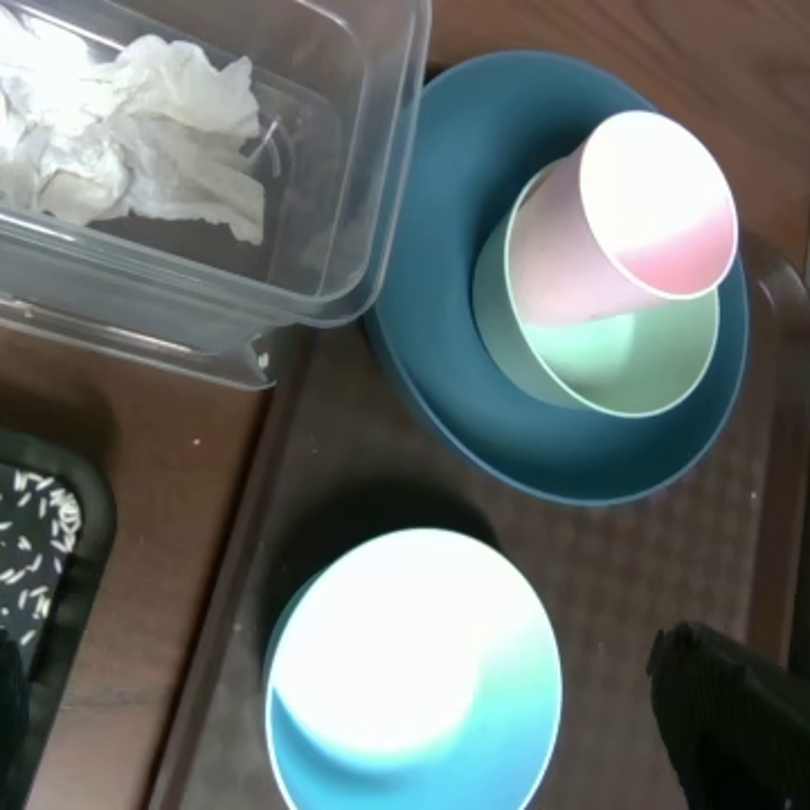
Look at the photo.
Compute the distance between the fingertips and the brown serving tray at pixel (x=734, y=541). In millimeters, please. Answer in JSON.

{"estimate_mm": 371}

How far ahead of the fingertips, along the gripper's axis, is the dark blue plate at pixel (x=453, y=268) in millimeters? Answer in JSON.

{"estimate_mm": 265}

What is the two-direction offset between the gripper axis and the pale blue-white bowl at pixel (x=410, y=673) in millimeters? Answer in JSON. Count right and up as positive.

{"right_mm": 33, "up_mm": -165}

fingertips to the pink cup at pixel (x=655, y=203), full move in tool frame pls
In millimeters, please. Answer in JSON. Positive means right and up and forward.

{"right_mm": 132, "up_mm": 15, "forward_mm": 234}

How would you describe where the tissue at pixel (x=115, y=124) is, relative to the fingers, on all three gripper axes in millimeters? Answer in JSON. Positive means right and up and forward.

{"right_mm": -81, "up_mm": 47, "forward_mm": 216}

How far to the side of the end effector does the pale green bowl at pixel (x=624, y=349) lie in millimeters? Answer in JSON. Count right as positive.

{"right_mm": 140}

